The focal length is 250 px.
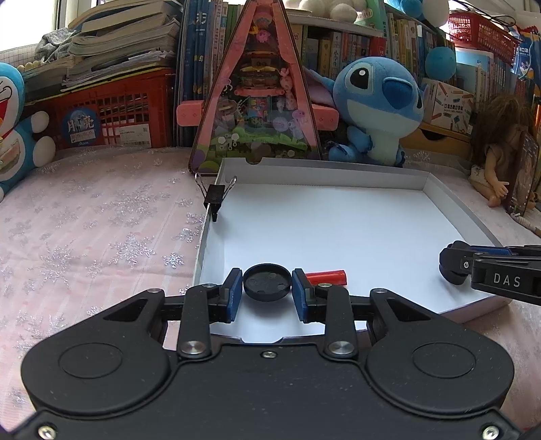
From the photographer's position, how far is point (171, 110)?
1.262 ft

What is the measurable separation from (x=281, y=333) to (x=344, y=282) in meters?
0.06

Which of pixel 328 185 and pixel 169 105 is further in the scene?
pixel 169 105

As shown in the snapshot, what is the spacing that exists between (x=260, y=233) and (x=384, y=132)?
0.23 meters

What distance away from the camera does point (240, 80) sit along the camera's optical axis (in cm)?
29.1

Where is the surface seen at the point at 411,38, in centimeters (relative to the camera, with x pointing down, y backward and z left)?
(-36.9, -37.1, -30.0)

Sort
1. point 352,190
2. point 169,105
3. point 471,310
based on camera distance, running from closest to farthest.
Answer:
1. point 471,310
2. point 352,190
3. point 169,105

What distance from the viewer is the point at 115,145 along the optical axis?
0.38 meters

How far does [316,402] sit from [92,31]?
0.51 m

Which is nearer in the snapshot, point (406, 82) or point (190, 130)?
point (406, 82)

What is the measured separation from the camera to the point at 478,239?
0.737 ft

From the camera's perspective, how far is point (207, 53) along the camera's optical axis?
13.26 inches

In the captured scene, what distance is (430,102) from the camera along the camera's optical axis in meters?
0.40

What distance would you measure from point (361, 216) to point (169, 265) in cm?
20.6

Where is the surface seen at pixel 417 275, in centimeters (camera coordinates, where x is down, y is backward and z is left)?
(5.7, -19.9, -13.6)

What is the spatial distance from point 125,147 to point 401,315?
0.45 meters

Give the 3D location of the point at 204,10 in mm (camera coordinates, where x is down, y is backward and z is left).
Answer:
(-317, -290, 102)

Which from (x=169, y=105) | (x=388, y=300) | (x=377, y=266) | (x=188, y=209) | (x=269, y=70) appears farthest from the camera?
(x=169, y=105)

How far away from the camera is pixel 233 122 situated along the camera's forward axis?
1.037ft

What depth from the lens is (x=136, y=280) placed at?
17.4 cm

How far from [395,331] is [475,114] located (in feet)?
1.94

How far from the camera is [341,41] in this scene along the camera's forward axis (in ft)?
1.20

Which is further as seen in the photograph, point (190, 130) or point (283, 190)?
point (190, 130)
